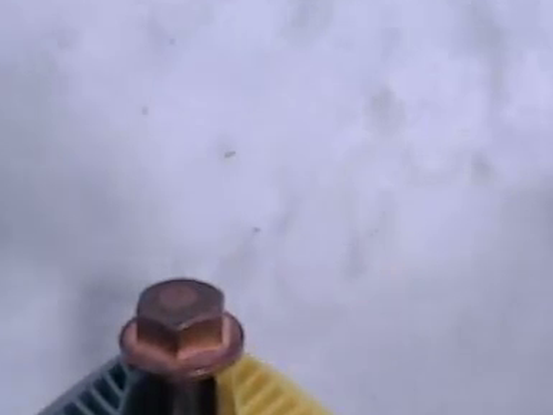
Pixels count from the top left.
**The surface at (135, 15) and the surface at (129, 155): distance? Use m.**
0.026 m

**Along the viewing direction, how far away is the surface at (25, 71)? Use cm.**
12.0 cm

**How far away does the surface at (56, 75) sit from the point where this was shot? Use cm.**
12.0 cm

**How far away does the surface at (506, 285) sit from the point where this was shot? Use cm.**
14.3 cm

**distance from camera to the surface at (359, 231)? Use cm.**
13.6 cm

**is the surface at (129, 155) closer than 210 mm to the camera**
Yep

